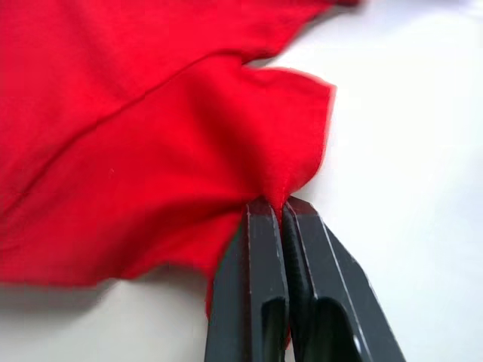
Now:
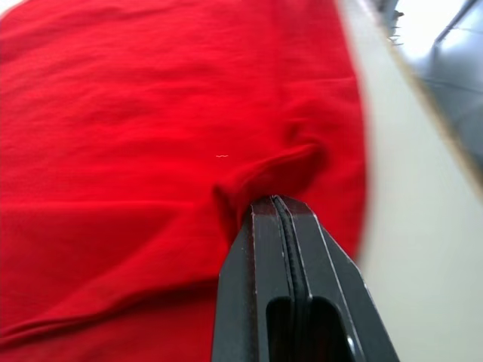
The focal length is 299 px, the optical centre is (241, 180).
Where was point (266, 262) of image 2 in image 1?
on the gripper
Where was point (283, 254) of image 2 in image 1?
on the gripper
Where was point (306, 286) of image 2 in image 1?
on the gripper
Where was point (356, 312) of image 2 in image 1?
on the gripper
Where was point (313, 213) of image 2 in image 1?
on the gripper
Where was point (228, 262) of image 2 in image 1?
on the gripper
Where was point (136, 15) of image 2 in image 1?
out of view
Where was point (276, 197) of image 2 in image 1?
on the gripper
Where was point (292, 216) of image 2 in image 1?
on the gripper
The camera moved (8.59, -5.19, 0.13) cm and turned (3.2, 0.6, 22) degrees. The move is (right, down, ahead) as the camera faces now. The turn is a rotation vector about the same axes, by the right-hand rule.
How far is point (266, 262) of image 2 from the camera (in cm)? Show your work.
Same point in image 1: it moves with the camera, so can't triangulate
Depth by eye ~ 6.2 cm
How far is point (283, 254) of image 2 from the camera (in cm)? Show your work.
Same point in image 1: it moves with the camera, so can't triangulate
Depth by eye ~ 6.4 cm
